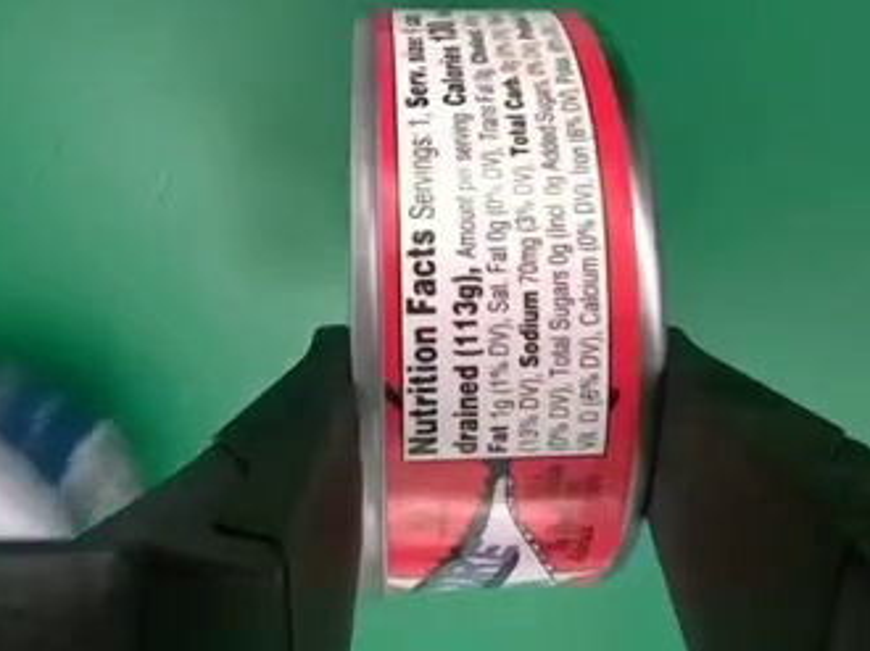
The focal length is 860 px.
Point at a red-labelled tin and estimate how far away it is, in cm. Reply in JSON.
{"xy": [504, 283], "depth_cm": 8.8}
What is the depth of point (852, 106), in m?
0.164
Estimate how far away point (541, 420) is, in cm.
8.9
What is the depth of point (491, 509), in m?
0.092
